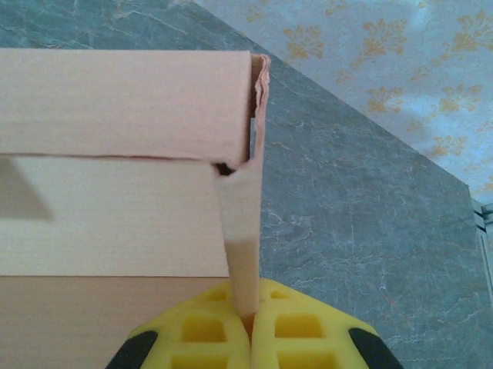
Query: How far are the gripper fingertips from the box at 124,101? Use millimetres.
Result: Something like 66 millimetres.
